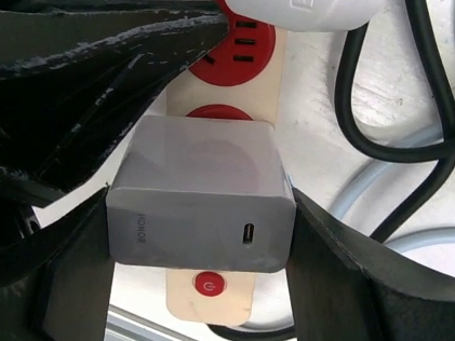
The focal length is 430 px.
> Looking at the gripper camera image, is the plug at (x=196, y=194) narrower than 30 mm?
No
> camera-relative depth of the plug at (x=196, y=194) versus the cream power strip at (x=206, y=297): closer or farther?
closer
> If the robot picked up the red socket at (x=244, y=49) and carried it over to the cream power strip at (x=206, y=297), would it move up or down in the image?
down
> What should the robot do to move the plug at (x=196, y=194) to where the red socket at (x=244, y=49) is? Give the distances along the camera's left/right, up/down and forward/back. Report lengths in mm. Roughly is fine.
right 17, up 49, forward 36
